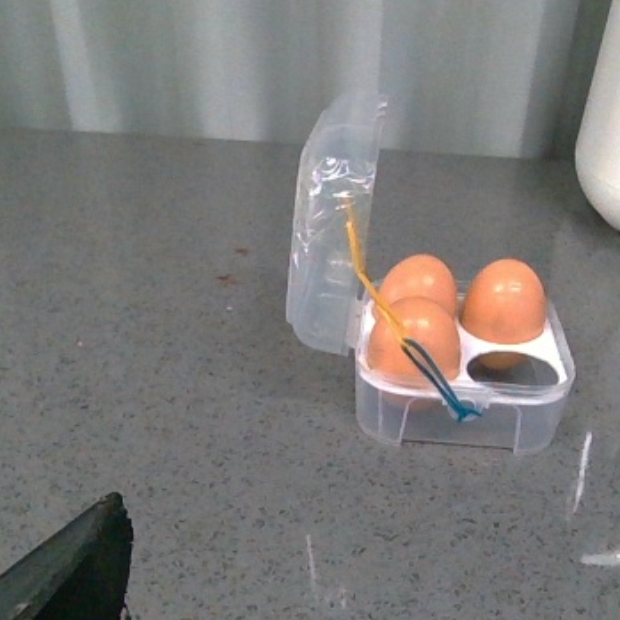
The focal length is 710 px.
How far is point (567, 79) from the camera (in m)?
0.709
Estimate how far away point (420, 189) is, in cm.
65.0
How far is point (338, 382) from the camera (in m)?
0.367
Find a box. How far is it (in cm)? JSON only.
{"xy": [521, 404], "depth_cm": 30.7}
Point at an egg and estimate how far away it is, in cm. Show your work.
Location: (421, 276)
Edges: (387, 275), (455, 288)
Apparent span = √((455 − 387)² + (288 − 275)²) = 69 px
Actual span ≈ 3.4 cm
Distance = focal length × actual span / apparent span = 710 × 3.4 / 69 = 35.0 cm
